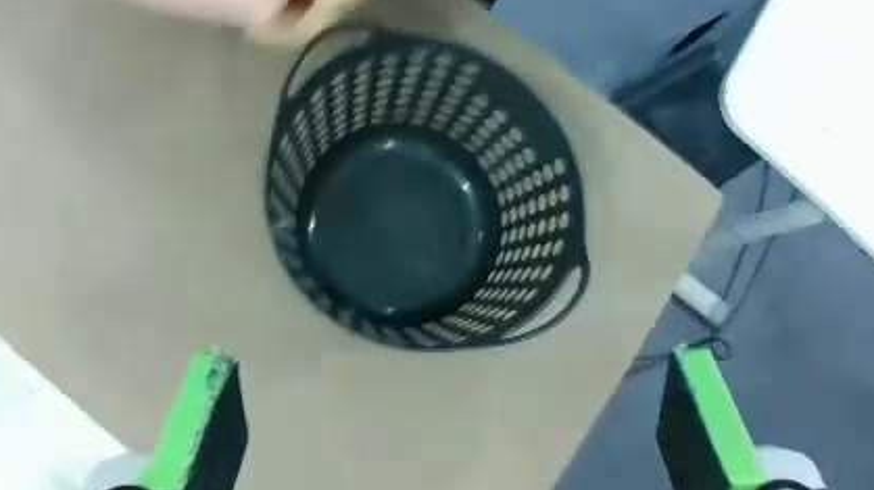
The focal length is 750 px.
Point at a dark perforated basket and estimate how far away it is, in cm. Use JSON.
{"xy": [424, 192], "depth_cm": 76.5}
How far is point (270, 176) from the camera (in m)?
0.563
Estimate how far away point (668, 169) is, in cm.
82.6
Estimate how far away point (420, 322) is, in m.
0.729
